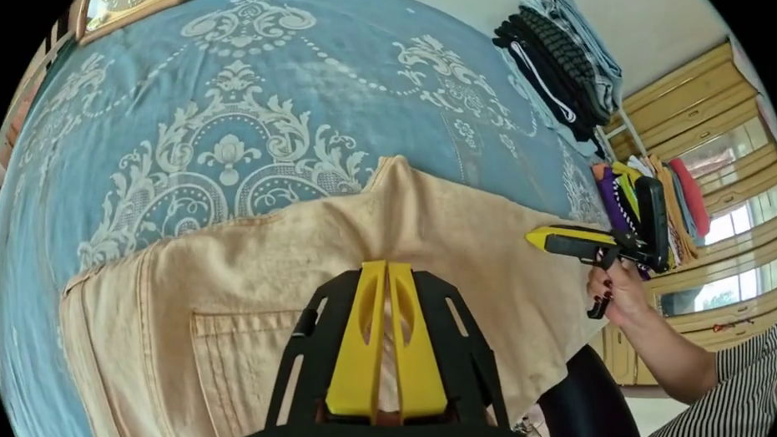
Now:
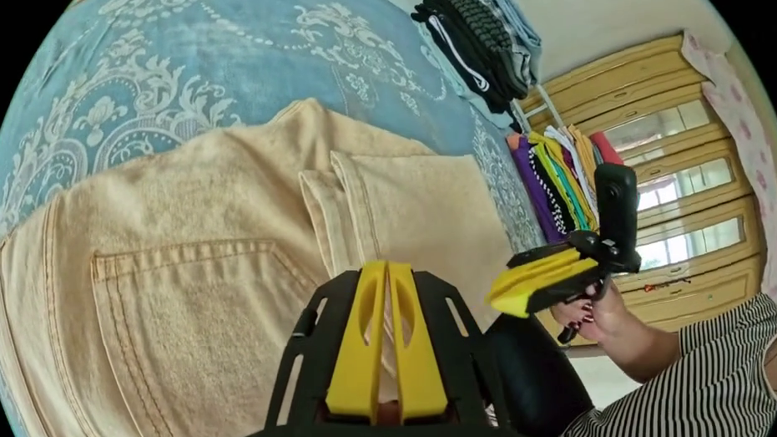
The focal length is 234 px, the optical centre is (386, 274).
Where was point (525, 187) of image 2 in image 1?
[609, 220]
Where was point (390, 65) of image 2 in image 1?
[487, 103]
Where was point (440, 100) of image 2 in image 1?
[532, 136]
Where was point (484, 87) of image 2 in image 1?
[571, 118]
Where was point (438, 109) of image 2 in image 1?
[532, 147]
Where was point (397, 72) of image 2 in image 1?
[494, 110]
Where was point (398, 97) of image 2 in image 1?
[499, 140]
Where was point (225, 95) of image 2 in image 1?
[357, 147]
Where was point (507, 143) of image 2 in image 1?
[592, 173]
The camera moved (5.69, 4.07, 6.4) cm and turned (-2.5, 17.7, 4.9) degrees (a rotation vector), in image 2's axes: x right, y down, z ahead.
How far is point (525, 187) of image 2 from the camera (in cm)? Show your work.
Match in image 1: (609, 220)
Lens distortion: too large to triangulate
Depth ≈ 88.3 cm
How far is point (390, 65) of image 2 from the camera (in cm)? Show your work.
Match in image 1: (487, 103)
Lens distortion: too large to triangulate
Depth ≈ 43.9 cm
